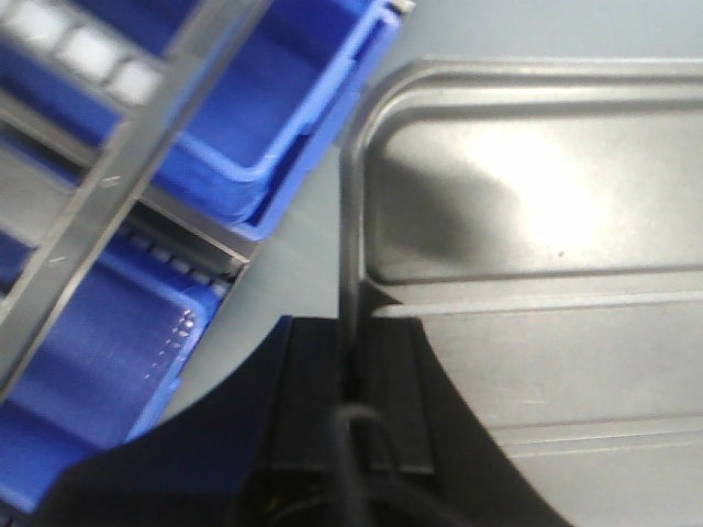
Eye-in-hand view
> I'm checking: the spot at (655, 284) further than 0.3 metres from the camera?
No.
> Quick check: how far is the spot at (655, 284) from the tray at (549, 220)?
distance from the spot at (655, 284) to the tray at (549, 220) is roughly 0.035 metres
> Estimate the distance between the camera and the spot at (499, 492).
From the viewpoint of this photo, the spot at (499, 492) is 0.065 metres away.
